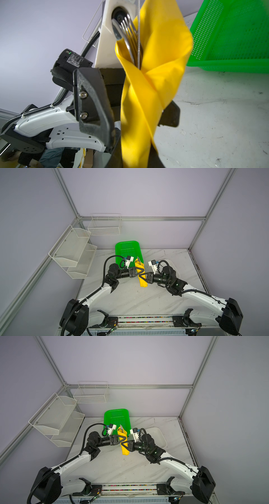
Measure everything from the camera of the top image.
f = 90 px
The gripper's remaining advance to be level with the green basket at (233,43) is 262 mm.
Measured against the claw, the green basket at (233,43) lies right.
